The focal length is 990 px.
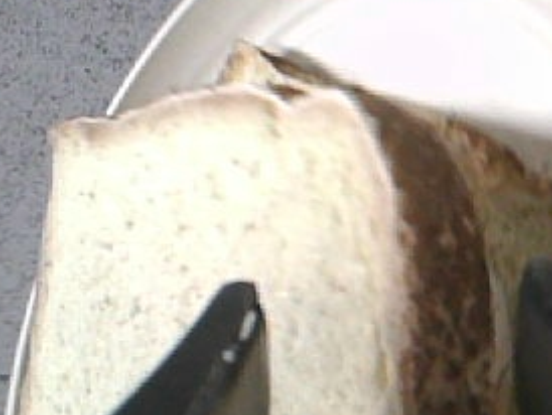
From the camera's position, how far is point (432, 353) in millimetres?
144

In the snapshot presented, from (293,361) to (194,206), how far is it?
1.75 inches

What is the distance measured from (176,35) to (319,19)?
0.045 meters

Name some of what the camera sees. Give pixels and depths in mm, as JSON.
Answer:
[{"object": "bread", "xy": [208, 260], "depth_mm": 189}]

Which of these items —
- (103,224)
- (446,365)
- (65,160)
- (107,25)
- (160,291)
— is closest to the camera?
(446,365)

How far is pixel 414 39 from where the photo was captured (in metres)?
0.234

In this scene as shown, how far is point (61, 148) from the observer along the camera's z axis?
0.838 feet

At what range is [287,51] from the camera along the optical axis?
0.269 m

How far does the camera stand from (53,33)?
15.97 inches

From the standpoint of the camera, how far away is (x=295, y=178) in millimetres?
170

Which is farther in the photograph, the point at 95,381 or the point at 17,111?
the point at 17,111

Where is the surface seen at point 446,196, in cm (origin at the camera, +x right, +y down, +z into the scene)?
(2.6, -0.2, 15.3)

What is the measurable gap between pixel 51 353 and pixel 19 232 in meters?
0.148

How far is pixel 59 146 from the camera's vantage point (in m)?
0.257

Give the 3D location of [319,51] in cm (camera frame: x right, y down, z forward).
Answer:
(1.1, -4.1, 26.0)

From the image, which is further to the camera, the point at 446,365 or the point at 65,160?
the point at 65,160

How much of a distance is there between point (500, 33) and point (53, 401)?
0.128m

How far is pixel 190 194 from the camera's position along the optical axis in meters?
0.198
